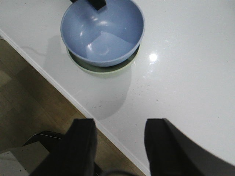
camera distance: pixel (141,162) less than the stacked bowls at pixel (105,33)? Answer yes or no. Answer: Yes
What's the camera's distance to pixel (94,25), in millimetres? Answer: 354 millimetres
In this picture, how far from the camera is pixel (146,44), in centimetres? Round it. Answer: 39 centimetres
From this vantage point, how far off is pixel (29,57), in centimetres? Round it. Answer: 38 centimetres
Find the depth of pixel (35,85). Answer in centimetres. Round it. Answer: 117 centimetres
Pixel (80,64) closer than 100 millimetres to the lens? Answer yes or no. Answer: No
